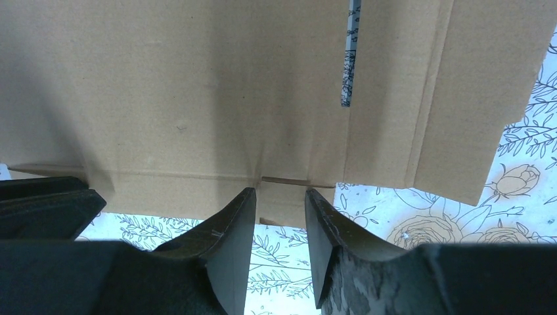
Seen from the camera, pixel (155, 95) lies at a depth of 5.6 in.
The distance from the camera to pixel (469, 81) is 4.8 in.
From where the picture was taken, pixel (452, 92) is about 4.9 in away.
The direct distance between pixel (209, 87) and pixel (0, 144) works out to 5.2 in.
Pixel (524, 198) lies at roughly 5.6 in from the camera.
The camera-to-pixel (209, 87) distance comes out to 5.4 in.
